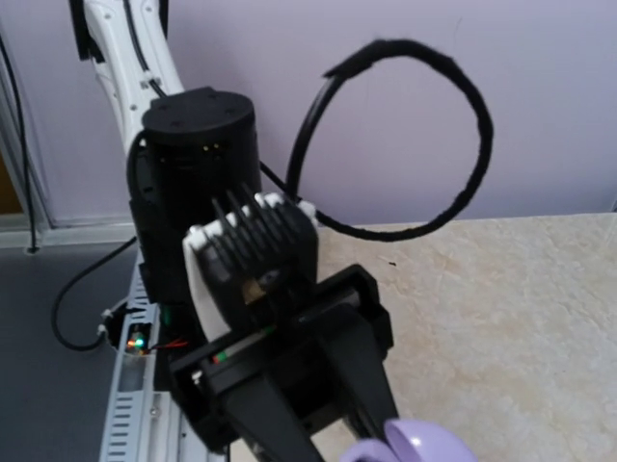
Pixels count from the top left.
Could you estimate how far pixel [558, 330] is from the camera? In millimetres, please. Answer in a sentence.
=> The depth at pixel [558, 330] is 588 mm.
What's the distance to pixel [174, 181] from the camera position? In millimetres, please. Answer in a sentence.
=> The camera's distance to pixel [174, 181] comes out to 225 mm.
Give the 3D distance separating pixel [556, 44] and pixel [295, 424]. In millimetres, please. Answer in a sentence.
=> Going straight from pixel [556, 44] to pixel [295, 424] covers 677 mm.
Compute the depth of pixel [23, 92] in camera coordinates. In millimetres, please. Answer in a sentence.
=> The estimated depth of pixel [23, 92] from the camera is 596 mm.
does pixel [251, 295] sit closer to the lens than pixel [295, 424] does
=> Yes.
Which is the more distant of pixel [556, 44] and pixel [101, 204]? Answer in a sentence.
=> Of the two, pixel [556, 44] and pixel [101, 204], the farther is pixel [101, 204].
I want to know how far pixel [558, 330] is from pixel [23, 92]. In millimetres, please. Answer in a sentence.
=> The straight-line distance between pixel [558, 330] and pixel [23, 92] is 775 mm.
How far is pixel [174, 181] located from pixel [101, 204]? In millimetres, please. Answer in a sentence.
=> Pixel [101, 204] lies at a distance from pixel [174, 181] of about 567 mm.
